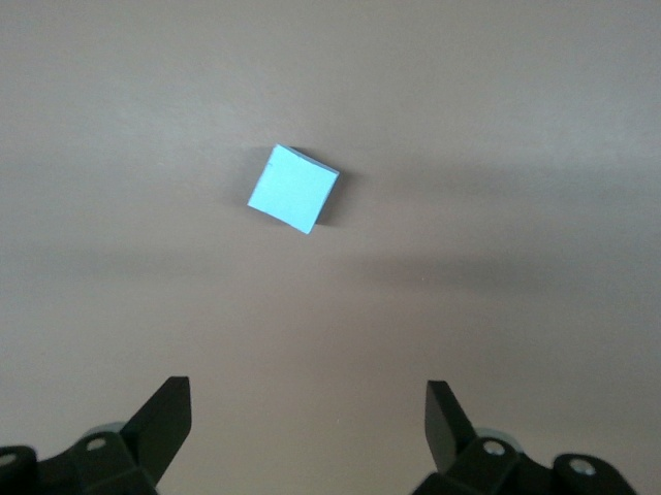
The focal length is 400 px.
the camera and the surface at column 210, row 380 less than 8.1 inches apart? Return a boolean.
false
the camera and the surface at column 420, row 454 less than 10 inches apart? Return a boolean.
false
the camera and the surface at column 211, row 32 less than 28 inches apart? Return a boolean.
true
the camera and the surface at column 238, row 108 less than 9 inches apart? Return a boolean.
false
the camera and the surface at column 151, row 127 less than 10 inches apart? Return a boolean.
false
the camera and the surface at column 577, row 132 less than 20 inches apart? Return a boolean.
true
Is distance camera to the surface at column 529, row 202 smaller than 9 inches? Return a boolean.
false
